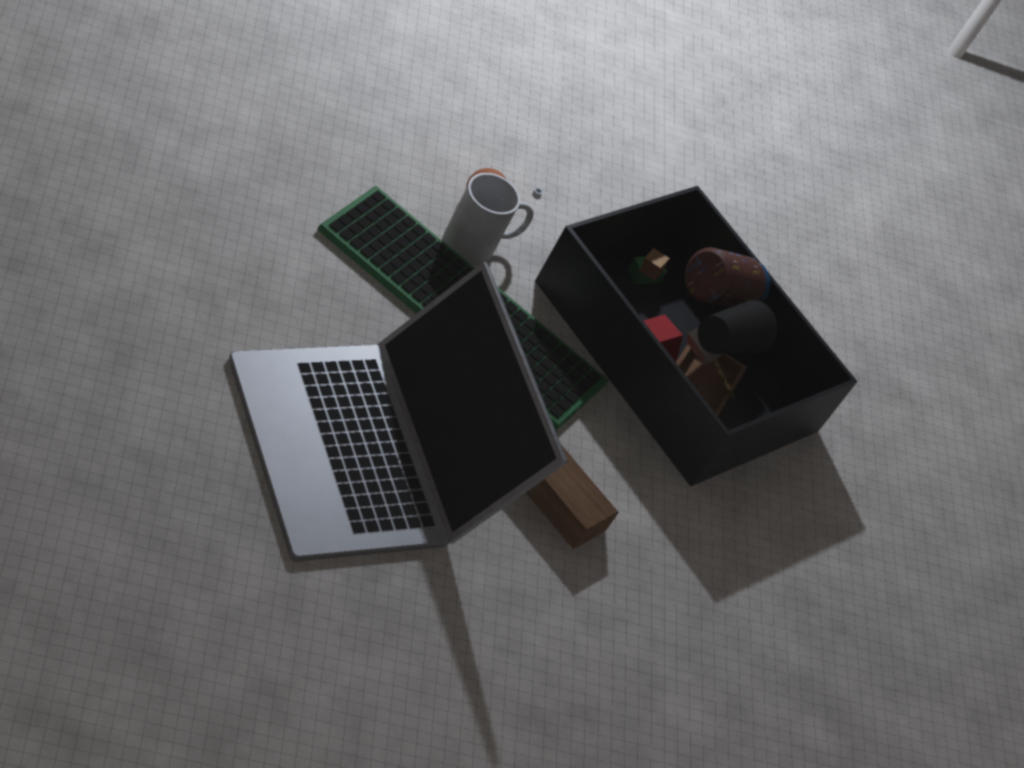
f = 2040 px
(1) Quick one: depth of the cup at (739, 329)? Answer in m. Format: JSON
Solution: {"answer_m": 2.76}
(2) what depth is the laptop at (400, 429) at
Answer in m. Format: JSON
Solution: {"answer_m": 2.63}
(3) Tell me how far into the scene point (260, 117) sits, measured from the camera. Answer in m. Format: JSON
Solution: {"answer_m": 2.90}
